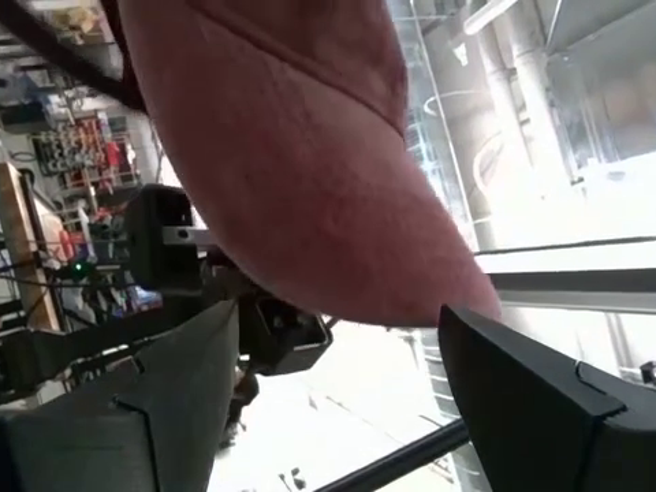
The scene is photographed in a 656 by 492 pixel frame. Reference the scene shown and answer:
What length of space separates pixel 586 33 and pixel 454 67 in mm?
768

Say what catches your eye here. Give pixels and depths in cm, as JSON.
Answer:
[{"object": "lifted maroon hat", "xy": [294, 152], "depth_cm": 12.2}]

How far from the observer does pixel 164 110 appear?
12.2 centimetres

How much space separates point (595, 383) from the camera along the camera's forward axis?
0.067 metres

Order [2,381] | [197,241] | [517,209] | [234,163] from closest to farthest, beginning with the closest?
[234,163] → [197,241] → [2,381] → [517,209]

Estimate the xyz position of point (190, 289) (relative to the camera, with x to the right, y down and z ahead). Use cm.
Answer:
(-8.1, 2.5, 25.6)

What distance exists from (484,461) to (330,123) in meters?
0.094

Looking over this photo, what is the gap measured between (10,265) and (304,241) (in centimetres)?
171.4

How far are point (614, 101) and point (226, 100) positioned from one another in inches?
103.21

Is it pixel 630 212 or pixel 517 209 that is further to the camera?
pixel 517 209

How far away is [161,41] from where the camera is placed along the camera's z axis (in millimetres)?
123

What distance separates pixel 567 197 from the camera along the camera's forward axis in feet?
7.912

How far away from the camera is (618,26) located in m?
2.203

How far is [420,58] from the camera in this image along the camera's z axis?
3.110m

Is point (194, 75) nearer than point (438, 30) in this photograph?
Yes

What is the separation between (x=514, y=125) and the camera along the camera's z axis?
8.509ft

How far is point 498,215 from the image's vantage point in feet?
8.934

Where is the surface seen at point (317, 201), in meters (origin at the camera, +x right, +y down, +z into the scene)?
(-0.003, -0.012, 0.120)
